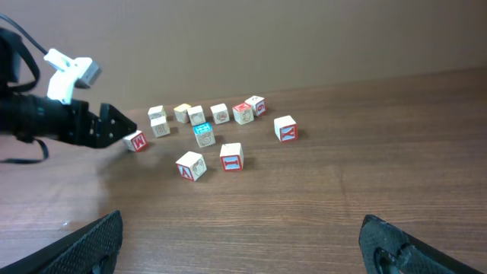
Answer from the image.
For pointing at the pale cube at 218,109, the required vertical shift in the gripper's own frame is down.
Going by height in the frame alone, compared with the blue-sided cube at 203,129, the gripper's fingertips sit lower.
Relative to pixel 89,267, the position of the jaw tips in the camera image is higher.
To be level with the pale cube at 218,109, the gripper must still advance 402 mm.
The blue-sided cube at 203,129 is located 348 mm from the end effector's fingertips.
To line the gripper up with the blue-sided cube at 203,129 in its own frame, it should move 68 mm to the left and 98 mm down.
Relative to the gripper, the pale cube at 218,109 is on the left.
